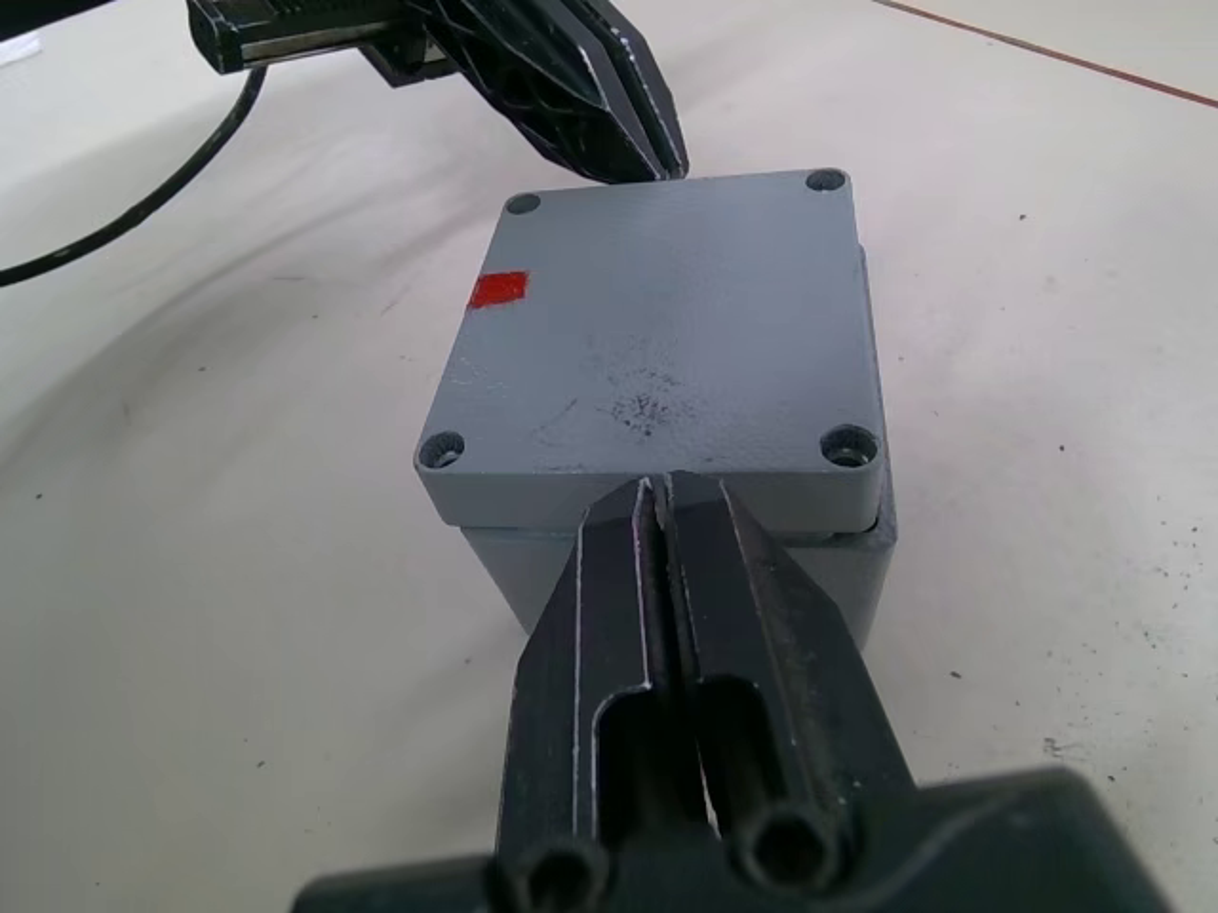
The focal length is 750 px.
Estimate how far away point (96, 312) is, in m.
0.25
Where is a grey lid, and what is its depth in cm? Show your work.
Location: (687, 331)
Edges: (453, 351), (872, 351)
Size in the image = 872 - 453 = 419 px
Real size ≈ 6.6 cm
Depth = focal length * real size / size in the image = 750 * 6.6 / 419 = 11.8 cm
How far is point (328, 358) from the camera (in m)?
0.22
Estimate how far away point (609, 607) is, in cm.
7.5
